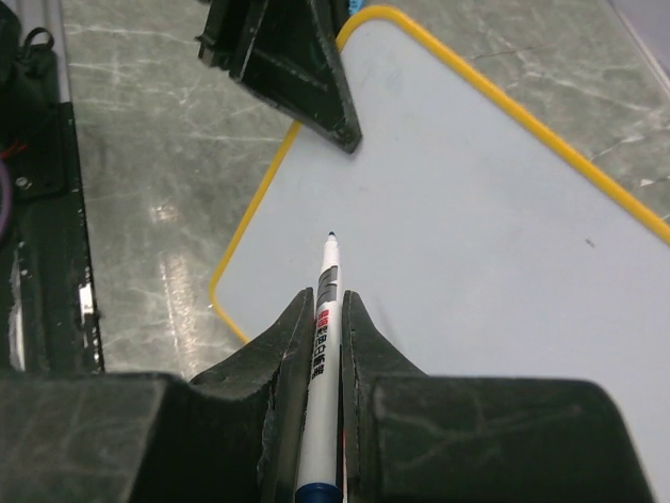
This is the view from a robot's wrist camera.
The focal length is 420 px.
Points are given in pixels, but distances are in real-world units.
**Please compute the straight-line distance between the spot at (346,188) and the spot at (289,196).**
4.7 cm

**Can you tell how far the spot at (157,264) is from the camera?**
41.6 cm

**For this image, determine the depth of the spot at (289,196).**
29.5 cm

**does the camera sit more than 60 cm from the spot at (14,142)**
no

